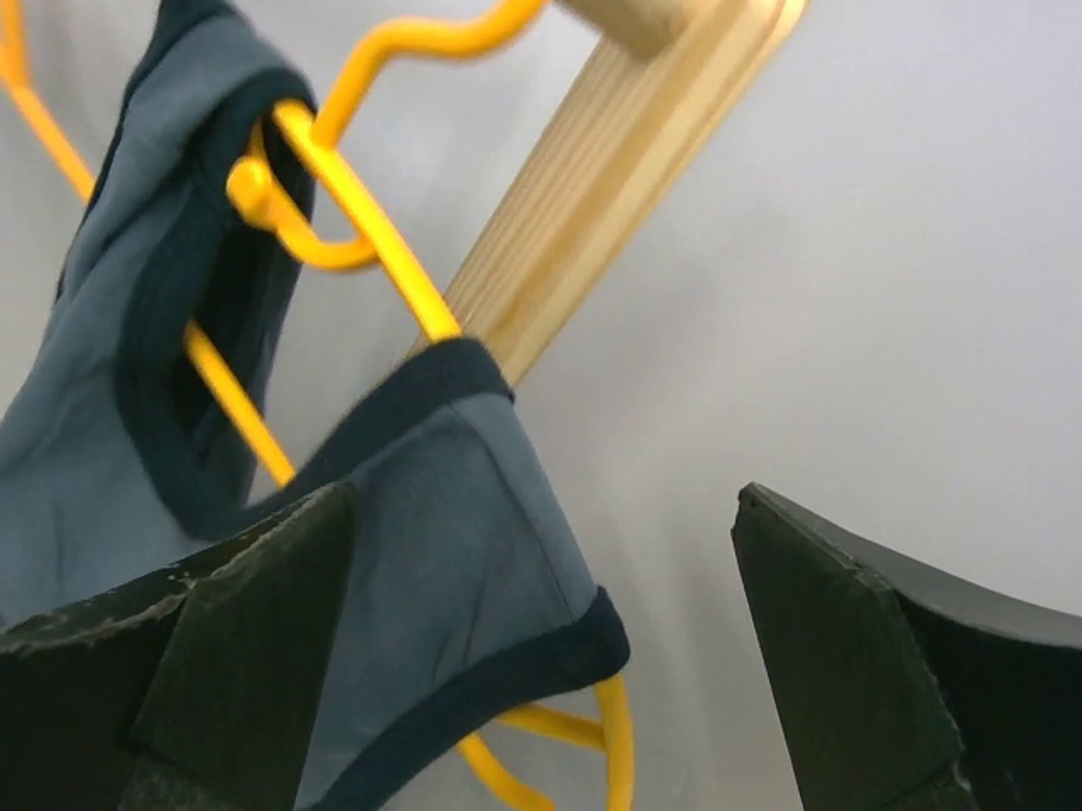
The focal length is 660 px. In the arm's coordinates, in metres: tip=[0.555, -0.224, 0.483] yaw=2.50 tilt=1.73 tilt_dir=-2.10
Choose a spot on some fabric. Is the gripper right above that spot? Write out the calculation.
Fabric: pixel (475, 612)
Spot straight below the gripper: (539, 498)
Offset right in the image ≈ -0.001 m
Offset up in the image ≈ -0.014 m
Image right, in the arm's axes = (cos(yaw), sin(yaw)) = (cos(2.50), sin(2.50)) = (-0.801, 0.598)
Image up, in the arm's axes = (-sin(yaw), cos(yaw)) = (-0.598, -0.801)
Move = offset right × image right + offset up × image up = -0.001 × (-0.801, 0.598) + (-0.014) × (-0.598, -0.801) = (0.009, 0.011) m
Target = tip + move = (0.555, -0.224) + (0.009, 0.011) = (0.564, -0.213) m
Length of the move = √(0.009² + 0.011²) = 0.014 m
Lined up (within 0.02 m)? 0.014 < 0.02, so yes
